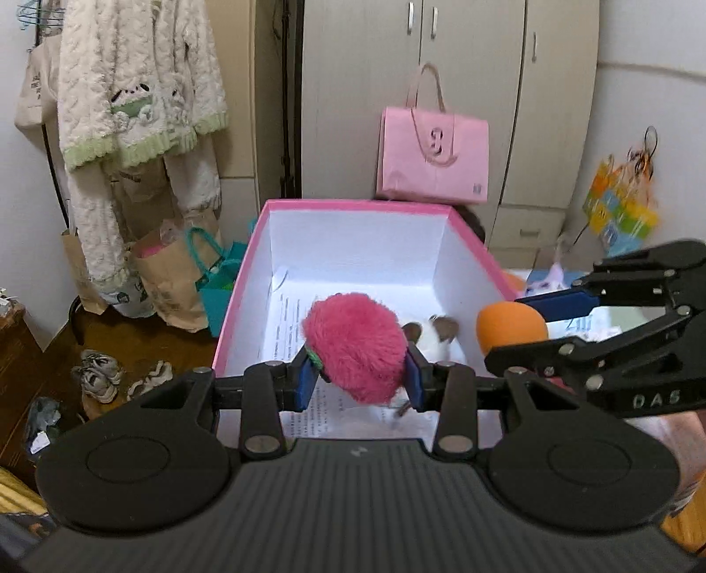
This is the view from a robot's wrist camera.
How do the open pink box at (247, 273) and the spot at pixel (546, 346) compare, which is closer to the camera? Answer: The spot at pixel (546, 346).
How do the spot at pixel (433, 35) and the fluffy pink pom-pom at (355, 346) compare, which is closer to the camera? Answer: The fluffy pink pom-pom at (355, 346).
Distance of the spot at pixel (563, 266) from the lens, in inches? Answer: 43.8 in.
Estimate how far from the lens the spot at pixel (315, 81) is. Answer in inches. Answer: 32.7 in.
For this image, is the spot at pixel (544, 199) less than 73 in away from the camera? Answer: Yes.
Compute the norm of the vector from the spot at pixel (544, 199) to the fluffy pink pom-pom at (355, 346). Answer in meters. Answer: 1.245 m.
